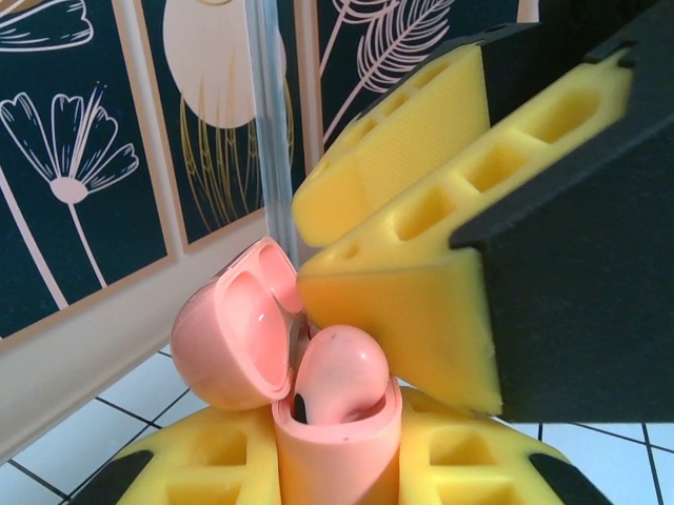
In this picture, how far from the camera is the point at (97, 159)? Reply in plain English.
Around 510mm.

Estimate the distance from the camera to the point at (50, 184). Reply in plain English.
466mm, roughly.

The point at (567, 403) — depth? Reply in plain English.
It's roughly 66mm from the lens.

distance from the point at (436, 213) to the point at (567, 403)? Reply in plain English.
About 37mm.

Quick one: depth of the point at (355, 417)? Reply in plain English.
It's roughly 66mm from the lens.

